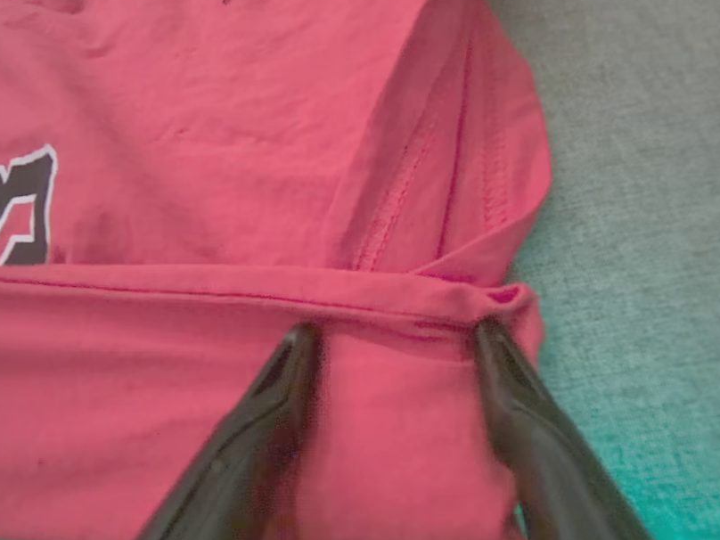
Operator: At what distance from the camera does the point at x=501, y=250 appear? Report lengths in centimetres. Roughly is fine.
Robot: About 10 centimetres from the camera.
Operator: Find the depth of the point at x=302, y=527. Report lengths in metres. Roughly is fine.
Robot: Maybe 0.08 metres.
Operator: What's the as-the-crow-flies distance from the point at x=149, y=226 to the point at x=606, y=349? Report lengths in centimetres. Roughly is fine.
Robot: Looks like 12 centimetres.
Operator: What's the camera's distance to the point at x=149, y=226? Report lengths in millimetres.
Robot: It's roughly 126 millimetres from the lens.
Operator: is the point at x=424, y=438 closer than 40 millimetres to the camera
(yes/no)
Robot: no
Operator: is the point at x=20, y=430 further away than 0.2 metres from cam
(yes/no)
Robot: no
